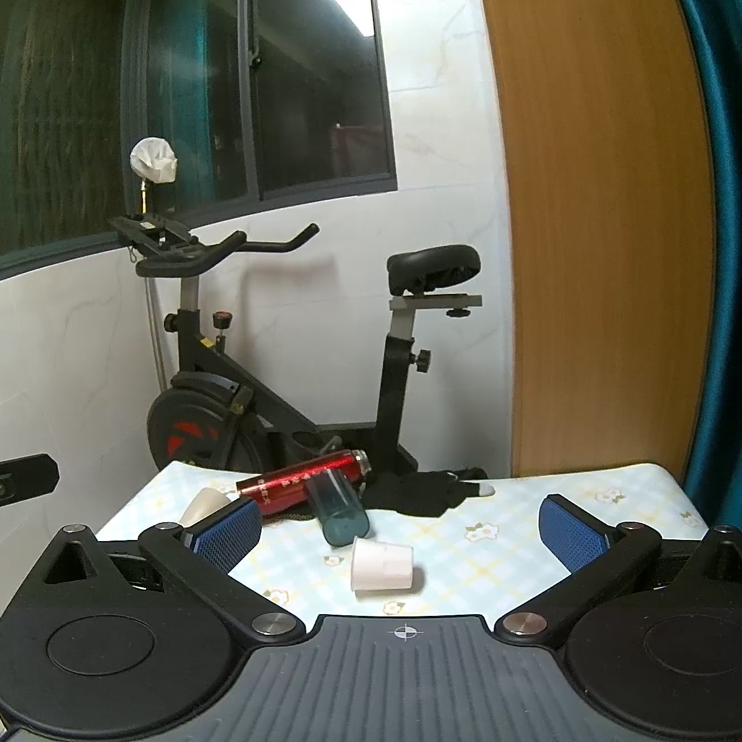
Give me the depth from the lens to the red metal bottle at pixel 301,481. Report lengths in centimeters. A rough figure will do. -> About 58 centimeters
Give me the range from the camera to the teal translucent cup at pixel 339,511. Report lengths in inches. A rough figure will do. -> About 20 inches
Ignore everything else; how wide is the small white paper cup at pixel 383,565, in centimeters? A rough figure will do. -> About 7 centimeters
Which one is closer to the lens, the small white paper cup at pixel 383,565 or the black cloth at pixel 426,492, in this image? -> The small white paper cup
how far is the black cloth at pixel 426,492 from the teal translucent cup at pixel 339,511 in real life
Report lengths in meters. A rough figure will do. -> About 0.15 meters
